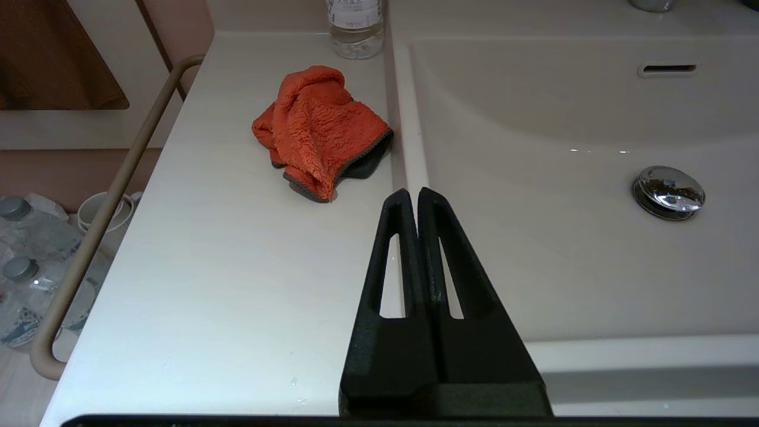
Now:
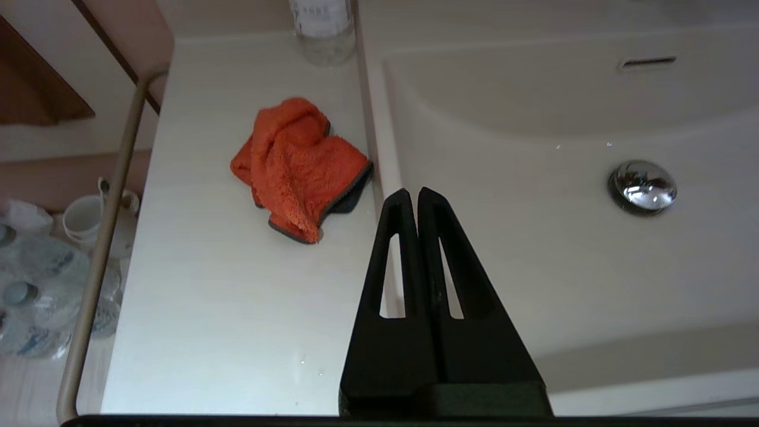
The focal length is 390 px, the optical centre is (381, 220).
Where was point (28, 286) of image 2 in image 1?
[30, 261]
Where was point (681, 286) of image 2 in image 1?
[717, 287]
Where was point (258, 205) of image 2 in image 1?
[276, 164]
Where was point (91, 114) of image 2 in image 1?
[125, 103]
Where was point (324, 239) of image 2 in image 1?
[338, 200]
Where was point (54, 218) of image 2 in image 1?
[70, 216]
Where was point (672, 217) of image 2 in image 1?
[701, 222]
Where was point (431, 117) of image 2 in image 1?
[452, 109]
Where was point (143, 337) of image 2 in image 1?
[138, 275]
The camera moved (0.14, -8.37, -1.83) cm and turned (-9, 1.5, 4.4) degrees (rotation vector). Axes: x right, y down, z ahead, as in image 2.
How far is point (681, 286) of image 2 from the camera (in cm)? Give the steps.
Same point in image 1: (717, 287)
Lens distortion: small
Without the rotation = (717, 287) rotated by (9, -1.5, -4.4) degrees = (698, 200)
Shift in y = 200 - 286 = -86 px
Pixels from centre = 200 - 220 = -20 px
Depth = (focal length * move down - pixels from centre * move ahead) / shift = (390 * (-8.37) - (-20) * (-1.83)) / (-86) = (-3264.3 - 36.6) / (-86) = -3300.9 / (-86) = 38.4 cm
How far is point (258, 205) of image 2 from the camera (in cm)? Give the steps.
Same point in image 1: (276, 164)
Lens distortion: small
Without the rotation = (276, 164) rotated by (9, -1.5, -4.4) degrees = (255, 108)
Shift in y = 108 - 205 = -97 px
Pixels from centre = 108 - 220 = -112 px
Depth = (focal length * move down - pixels from centre * move ahead) / shift = (390 * (-8.37) - (-112) * (-1.83)) / (-97) = (-3264.3 - 204.96) / (-97) = -3469.26 / (-97) = 35.8 cm
